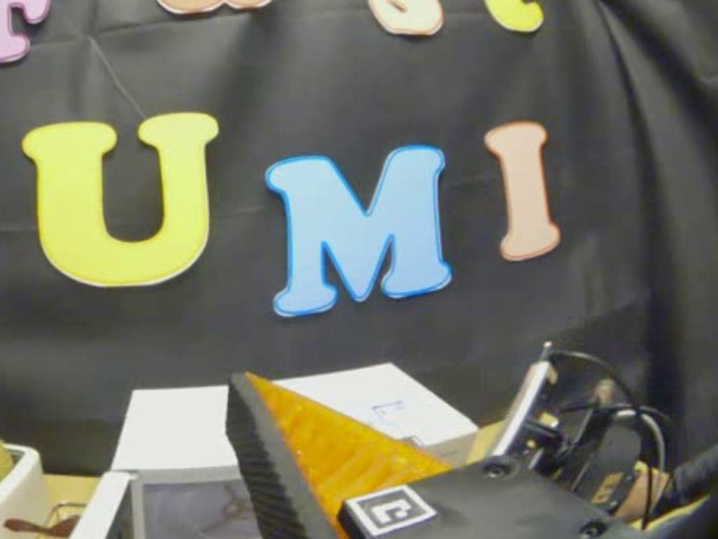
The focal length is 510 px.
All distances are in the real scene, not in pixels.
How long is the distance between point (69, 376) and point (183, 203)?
39.6 centimetres

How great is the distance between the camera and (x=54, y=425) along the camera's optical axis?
0.734 metres

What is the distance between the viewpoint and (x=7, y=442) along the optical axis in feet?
2.294

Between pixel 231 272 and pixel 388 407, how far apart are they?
0.386 m

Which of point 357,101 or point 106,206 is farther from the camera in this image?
point 357,101

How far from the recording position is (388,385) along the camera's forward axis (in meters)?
0.761

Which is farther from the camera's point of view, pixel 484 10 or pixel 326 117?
pixel 484 10

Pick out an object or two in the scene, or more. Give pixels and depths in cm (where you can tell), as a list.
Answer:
- white toaster [10, 506]: 49.5 cm
- microwave [201, 497]

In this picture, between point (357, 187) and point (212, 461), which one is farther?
point (357, 187)

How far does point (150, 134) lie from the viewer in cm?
78.0

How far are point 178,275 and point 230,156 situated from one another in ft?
0.840

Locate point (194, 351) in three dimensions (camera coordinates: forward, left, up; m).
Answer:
(0.834, 0.272, -0.165)

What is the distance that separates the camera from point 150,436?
1.897ft

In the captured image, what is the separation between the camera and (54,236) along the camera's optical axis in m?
0.717

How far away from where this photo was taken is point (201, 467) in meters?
0.511

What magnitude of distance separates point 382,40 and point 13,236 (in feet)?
2.768

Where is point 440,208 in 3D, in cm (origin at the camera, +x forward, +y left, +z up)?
(100.6, -16.8, 12.6)

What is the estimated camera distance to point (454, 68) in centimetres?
101.8
